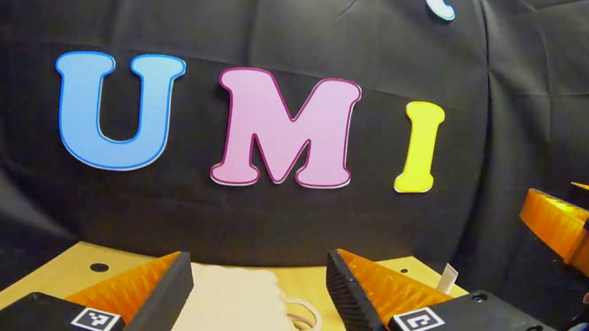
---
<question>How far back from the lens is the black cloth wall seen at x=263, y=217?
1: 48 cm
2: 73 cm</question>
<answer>2: 73 cm</answer>
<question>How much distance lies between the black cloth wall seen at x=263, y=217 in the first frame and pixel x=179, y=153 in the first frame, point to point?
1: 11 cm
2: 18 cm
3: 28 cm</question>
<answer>3: 28 cm</answer>
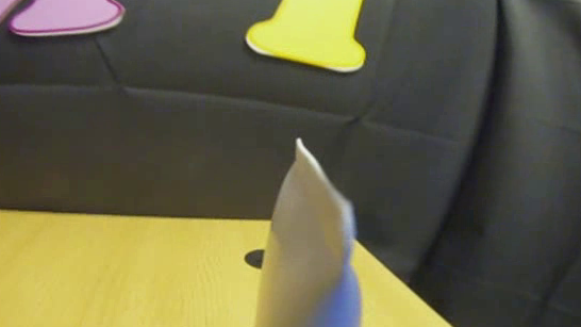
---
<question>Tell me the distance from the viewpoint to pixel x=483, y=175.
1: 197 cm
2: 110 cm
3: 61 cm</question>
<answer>3: 61 cm</answer>
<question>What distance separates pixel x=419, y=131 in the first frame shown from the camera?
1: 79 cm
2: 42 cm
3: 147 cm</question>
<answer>1: 79 cm</answer>
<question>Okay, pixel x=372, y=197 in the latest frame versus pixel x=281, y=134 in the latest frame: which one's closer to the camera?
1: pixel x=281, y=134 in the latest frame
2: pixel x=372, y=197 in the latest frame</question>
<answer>1: pixel x=281, y=134 in the latest frame</answer>
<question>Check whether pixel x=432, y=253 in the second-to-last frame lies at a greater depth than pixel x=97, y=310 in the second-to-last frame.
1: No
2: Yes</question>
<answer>2: Yes</answer>
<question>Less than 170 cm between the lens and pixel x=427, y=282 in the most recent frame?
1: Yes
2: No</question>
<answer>1: Yes</answer>
